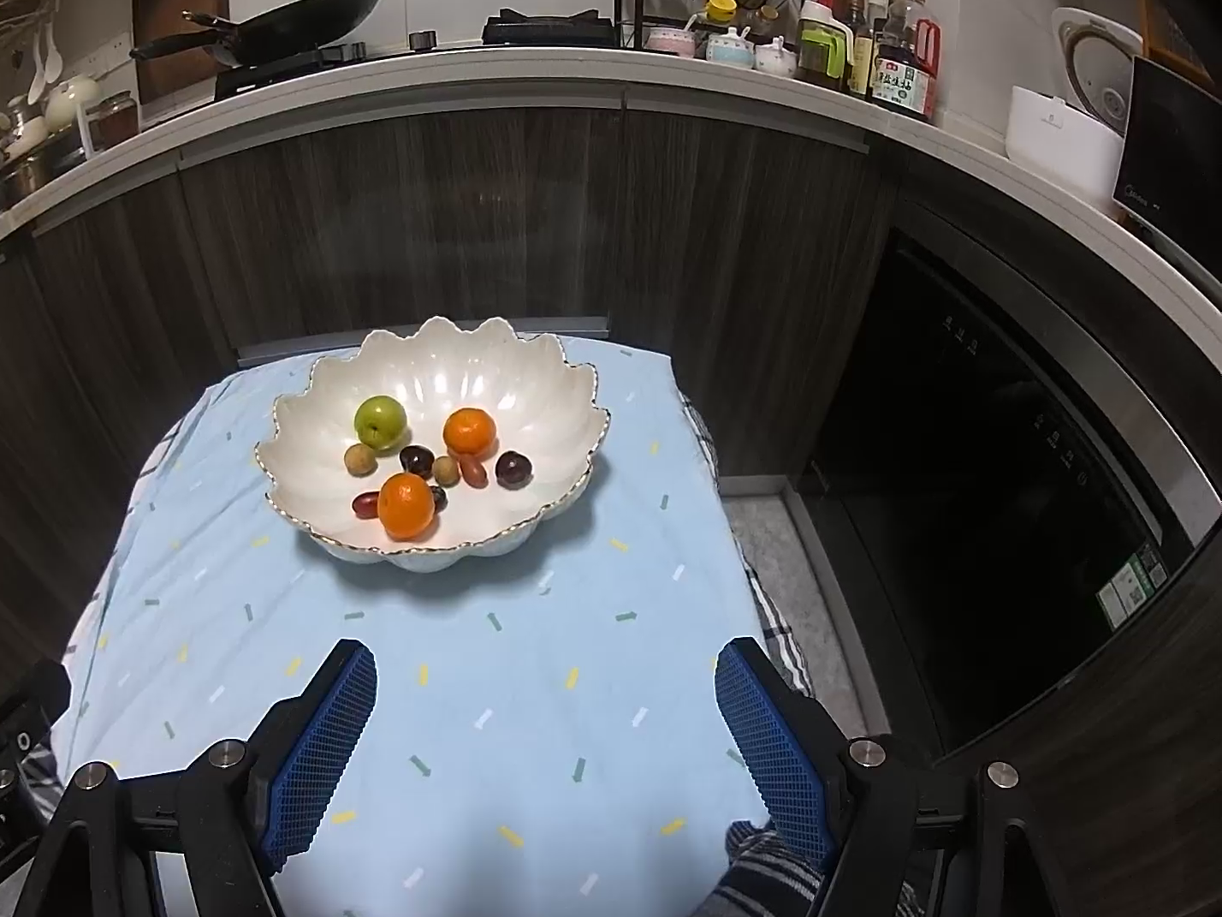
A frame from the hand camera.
Question: Which border of the frame, right or left, lies furthest from the green apple?
Answer: Right.

Question: Which side of centre would the green apple appear on in a copy of this photo wrongly mirrored left-to-right twice, left or right?
Answer: Left.

